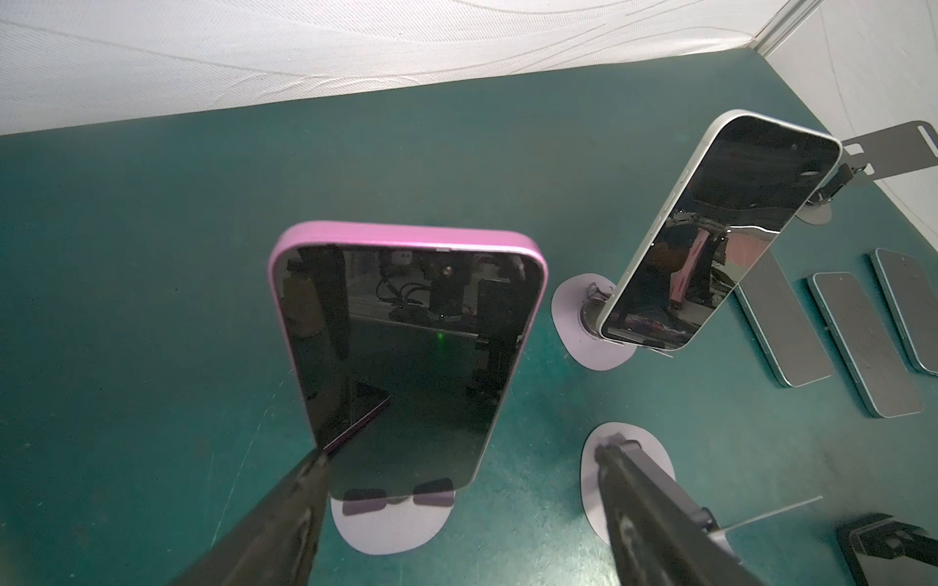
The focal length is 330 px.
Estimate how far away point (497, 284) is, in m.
0.087
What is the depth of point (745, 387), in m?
0.309
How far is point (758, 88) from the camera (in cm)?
52.0
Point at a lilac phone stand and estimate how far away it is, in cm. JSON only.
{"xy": [601, 355], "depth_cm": 28.7}
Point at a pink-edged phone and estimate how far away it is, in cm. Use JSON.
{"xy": [408, 306], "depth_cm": 8.8}
